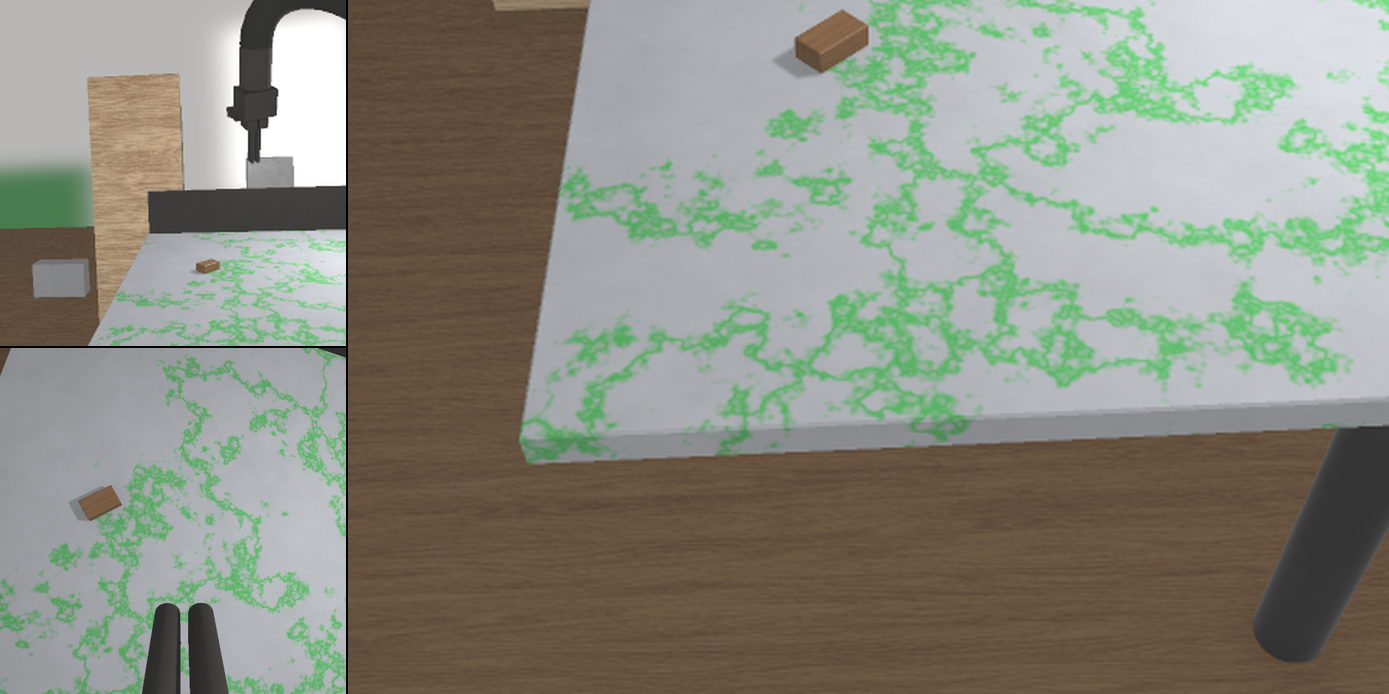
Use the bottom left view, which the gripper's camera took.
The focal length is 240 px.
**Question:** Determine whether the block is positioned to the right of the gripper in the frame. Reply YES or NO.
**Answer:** NO

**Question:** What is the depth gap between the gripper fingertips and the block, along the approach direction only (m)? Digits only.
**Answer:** 0.255

